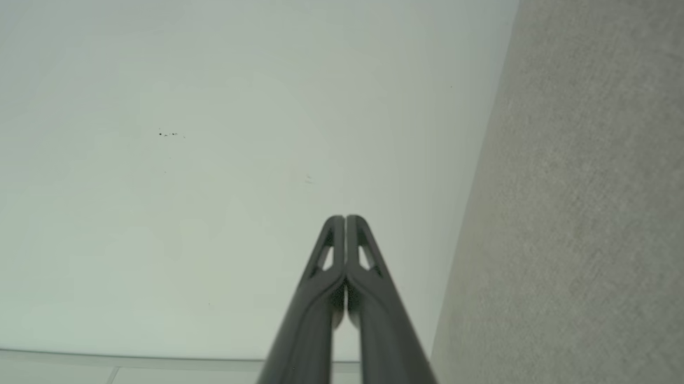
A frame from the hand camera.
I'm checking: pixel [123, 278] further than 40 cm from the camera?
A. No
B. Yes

B

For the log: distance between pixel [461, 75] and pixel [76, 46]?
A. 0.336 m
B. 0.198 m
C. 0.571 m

C

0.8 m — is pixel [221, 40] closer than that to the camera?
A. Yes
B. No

A

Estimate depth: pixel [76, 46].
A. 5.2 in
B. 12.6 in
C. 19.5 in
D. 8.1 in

C

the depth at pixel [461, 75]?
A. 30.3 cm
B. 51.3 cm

B

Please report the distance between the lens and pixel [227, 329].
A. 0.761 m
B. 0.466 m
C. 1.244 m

A

